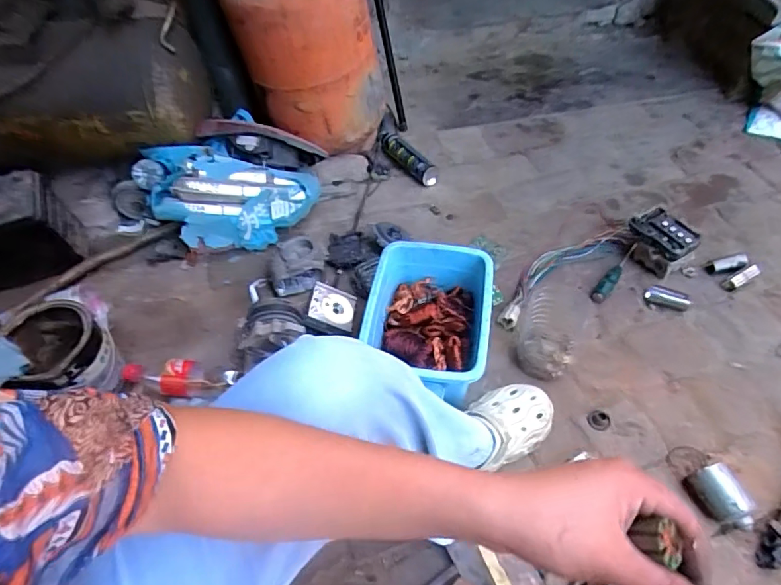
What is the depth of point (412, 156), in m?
1.26
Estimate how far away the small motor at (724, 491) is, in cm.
71.9
